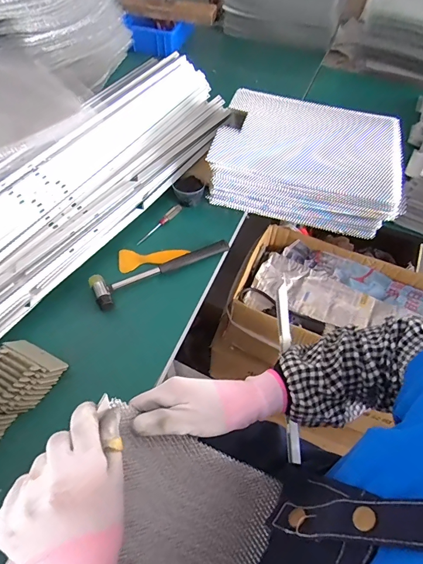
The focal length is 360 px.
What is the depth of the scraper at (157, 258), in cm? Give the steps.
Opposite edges: (118, 252), (189, 252)
Actual size across the view ≈ 12.7 cm
Size in the image = 189 - 118 = 71 px
Distance from the camera = focal length × actual size / size in the image = 360 × 12.7 / 71 = 64.4 cm
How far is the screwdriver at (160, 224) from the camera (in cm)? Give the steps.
Opposite edges: (138, 245), (179, 204)
Actual size across the view ≈ 11.2 cm
Size in the image = √((179 - 138)² + (245 - 204)²) = 58 px
Distance from the camera = focal length × actual size / size in the image = 360 × 11.2 / 58 = 69.5 cm
